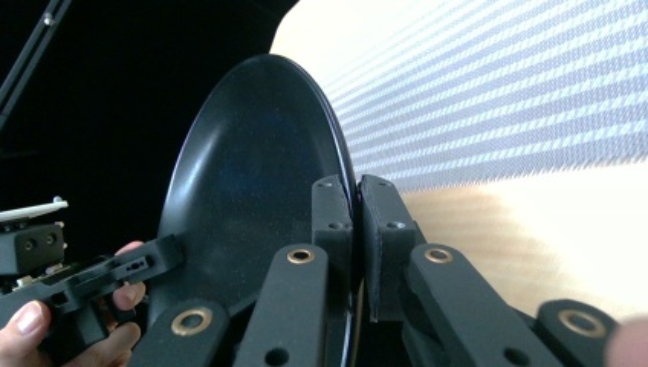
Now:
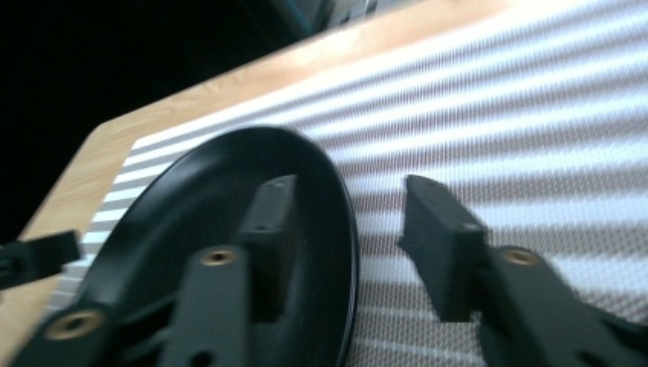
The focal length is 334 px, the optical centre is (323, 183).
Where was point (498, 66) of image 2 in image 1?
out of view
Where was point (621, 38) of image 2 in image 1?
out of view
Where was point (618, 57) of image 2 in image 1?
out of view
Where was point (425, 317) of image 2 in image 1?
out of view
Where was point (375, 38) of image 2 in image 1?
out of view
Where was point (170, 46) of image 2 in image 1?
out of view
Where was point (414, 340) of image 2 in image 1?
out of view
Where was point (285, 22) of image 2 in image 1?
out of view
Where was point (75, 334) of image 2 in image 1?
on the gripper
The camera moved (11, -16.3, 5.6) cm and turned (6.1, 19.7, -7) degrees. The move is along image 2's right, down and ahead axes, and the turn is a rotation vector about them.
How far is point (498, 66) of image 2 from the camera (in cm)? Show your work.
In image 1: out of view, so can't triangulate
Depth by eye: about 16.7 cm
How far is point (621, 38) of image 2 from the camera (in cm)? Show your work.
In image 1: out of view, so can't triangulate
Depth by eye: about 14.1 cm
